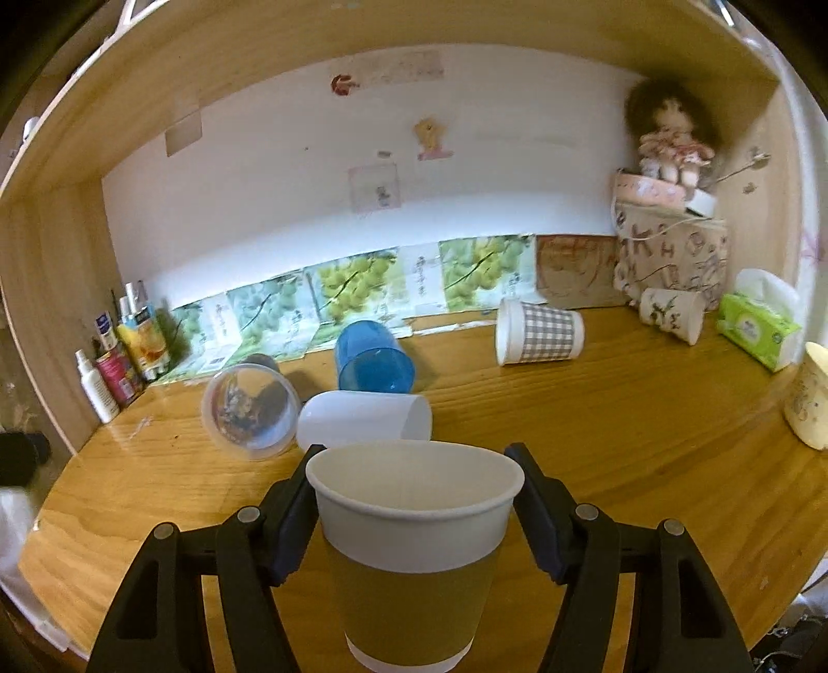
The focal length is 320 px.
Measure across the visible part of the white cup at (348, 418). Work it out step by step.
Actual size ≈ 10.1 cm
Endpoints: (297, 423), (432, 411)
Apparent size = √((432 - 297)² + (423 - 411)²) = 136 px
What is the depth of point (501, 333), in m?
0.338
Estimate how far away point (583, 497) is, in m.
0.183
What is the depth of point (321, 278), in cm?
47.2
